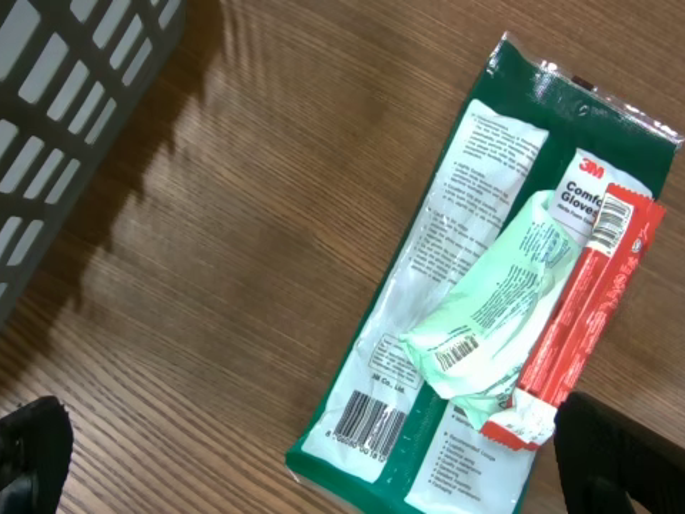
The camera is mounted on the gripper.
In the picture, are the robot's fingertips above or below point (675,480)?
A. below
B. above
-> B
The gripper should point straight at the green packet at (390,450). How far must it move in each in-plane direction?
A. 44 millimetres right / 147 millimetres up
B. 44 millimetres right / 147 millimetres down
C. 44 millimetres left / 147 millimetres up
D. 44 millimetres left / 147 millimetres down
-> B
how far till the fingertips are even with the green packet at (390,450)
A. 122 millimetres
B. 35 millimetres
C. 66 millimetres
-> A
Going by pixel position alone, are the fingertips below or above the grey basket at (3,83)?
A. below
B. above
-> A
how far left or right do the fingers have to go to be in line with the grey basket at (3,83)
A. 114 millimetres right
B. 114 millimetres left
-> B
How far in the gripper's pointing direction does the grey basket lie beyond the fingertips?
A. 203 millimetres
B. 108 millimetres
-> B
